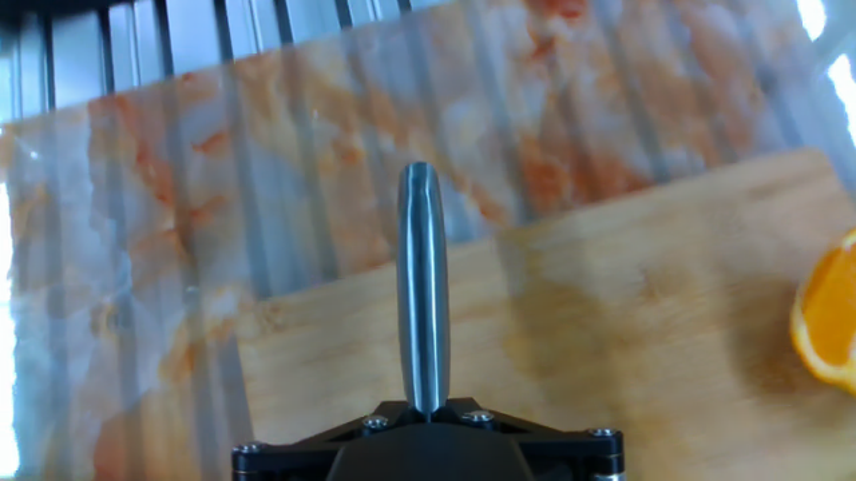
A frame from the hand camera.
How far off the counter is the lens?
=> It's 33.4 cm up.
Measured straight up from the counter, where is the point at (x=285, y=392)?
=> It's 1.7 cm up.
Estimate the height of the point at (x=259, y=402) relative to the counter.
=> Its height is 1.8 cm.
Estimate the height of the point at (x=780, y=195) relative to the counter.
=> Its height is 1.6 cm.
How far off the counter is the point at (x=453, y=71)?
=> It's 0.0 cm up.
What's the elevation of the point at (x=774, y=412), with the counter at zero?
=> Its height is 1.8 cm.
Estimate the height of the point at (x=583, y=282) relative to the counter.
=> Its height is 1.7 cm.
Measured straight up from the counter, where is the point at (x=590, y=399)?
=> It's 1.8 cm up.
